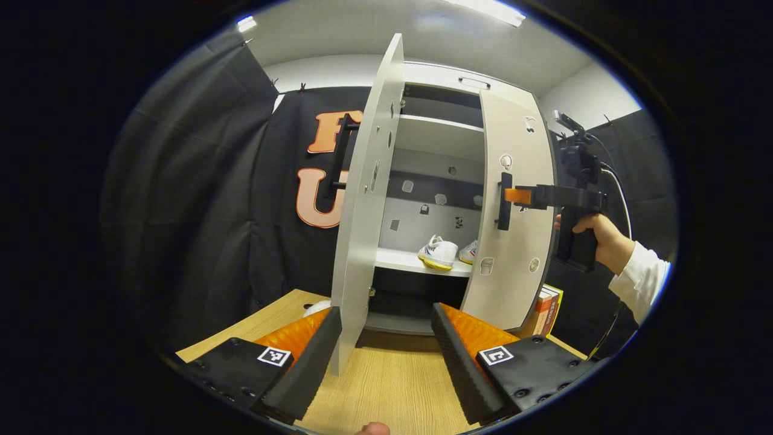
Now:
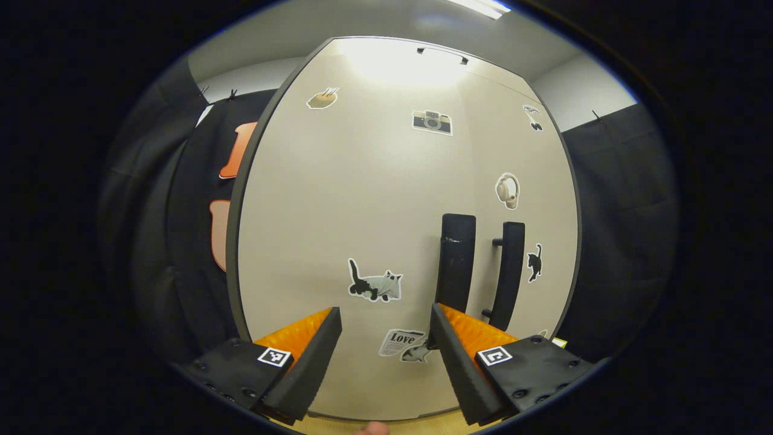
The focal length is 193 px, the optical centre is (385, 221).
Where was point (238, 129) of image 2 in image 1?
[318, 117]
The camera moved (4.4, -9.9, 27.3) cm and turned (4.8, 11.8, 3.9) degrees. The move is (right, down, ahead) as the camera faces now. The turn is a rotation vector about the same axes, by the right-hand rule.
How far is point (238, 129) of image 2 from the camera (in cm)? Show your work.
Same point in image 1: (318, 117)
Lens distortion: too large to triangulate
Depth ~ 56.3 cm
